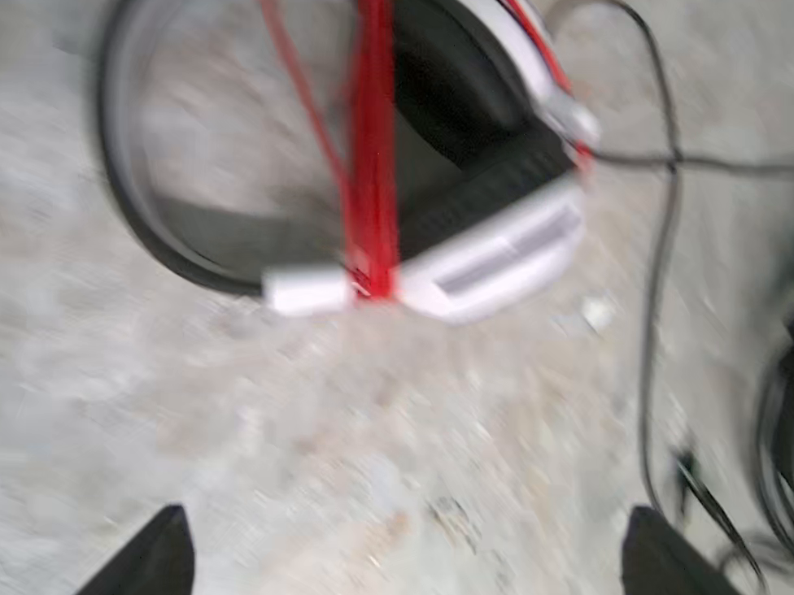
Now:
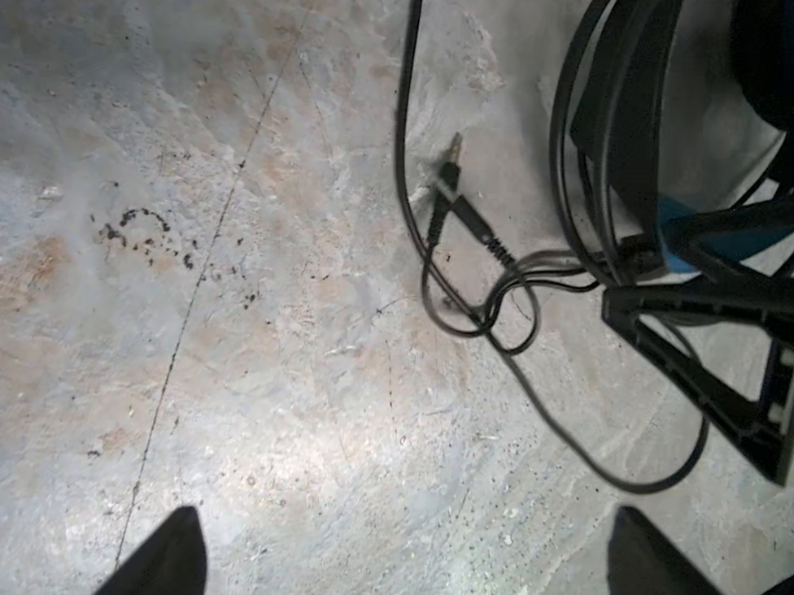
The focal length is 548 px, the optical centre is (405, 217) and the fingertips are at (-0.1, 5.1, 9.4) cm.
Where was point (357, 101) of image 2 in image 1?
[588, 443]
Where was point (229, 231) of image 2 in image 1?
[499, 527]
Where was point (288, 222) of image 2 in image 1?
[535, 527]
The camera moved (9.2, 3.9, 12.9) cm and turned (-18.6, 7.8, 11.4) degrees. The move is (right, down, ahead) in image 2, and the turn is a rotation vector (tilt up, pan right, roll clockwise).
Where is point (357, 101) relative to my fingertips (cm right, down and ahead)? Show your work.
Match in image 1: (588, 443)
Lens distortion: small
Corrected for the turn = (588, 443) rotated by (18.6, -7.8, -11.4) degrees = (519, 221)
Parallax in x = 519 − 357 = 162 px
Pixels from centre = 519 − 405 = 114 px
Depth = (focal length × move right − pixels from centre × move ahead) ÷ parallax = (548 × 9.2 − 114 × 12.9) ÷ 162 = (5041.6 − 1470.6) ÷ 162 = 3571 ÷ 162 = 22.0 cm
Right of the camera ≈ -1.9 cm
Down from the camera ≈ -4.4 cm
From the fingertips = (right, down, depth) − fingertips = (-1.9, -4.4, 22.0) − (-0.1, 5.1, 9.4) = (-1.8, -9.5, 12.6) cm
Between the fingers? no
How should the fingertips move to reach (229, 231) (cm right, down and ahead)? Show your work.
Match in image 1: (499, 527)
Lens distortion: small
Corrected for the turn = (499, 527) rotated by (18.6, -7.8, -11.4) degrees = (453, 306)
Parallax in x = 453 − 229 = 224 px
Pixels from centre = 453 − 405 = 48 px
Depth = (focal length × move right − pixels from centre × move ahead) ÷ parallax = (548 × 9.2 − 48 × 12.9) ÷ 224 = (5041.6 − 619.2) ÷ 224 = 4422.4 ÷ 224 = 19.7 cm
Right of the camera = (x − centre x) × depth ÷ focal length = (229 − 405) × 19.7 ÷ 548 = -6.3 cm
Down from the camera = (y − centre y) × depth ÷ focal length = (231 − 217) × 19.7 ÷ 548 = 0.5 cm
From the fingertips = (right, down, depth) − fingertips = (-6.3, 0.5, 19.7) − (-0.1, 5.1, 9.4) = (-6.2, -4.6, 10.3) cm
Between the fingers? no
